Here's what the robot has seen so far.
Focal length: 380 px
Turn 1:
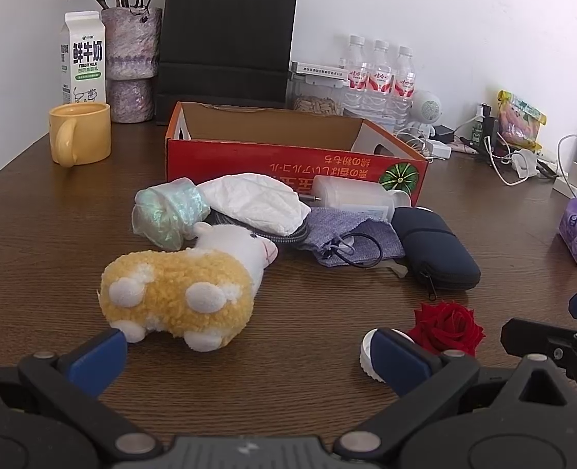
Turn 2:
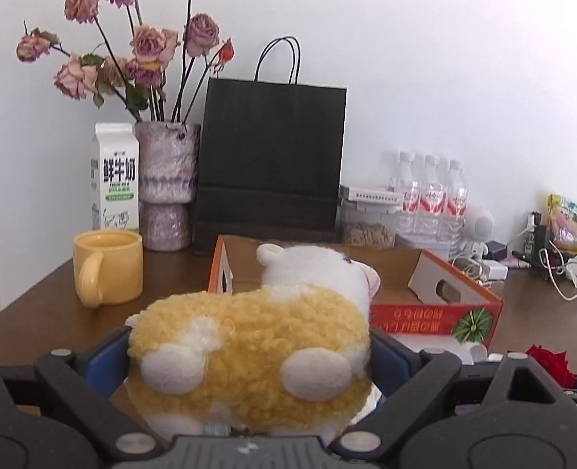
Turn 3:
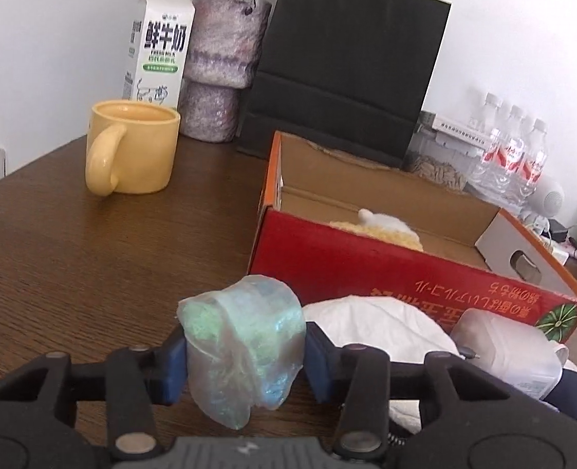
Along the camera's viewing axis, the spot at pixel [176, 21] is 0.458 metres out.
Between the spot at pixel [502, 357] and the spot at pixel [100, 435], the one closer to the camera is the spot at pixel [100, 435].
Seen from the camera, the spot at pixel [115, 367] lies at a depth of 0.086 metres.
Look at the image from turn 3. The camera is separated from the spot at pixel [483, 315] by 0.258 metres.
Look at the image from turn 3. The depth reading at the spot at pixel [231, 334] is 0.124 metres.
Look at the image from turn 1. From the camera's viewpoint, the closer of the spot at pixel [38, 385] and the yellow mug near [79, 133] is the spot at pixel [38, 385].
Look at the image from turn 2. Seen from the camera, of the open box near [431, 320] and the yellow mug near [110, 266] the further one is the yellow mug.
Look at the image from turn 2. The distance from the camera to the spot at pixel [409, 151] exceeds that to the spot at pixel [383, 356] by 0.682 metres.
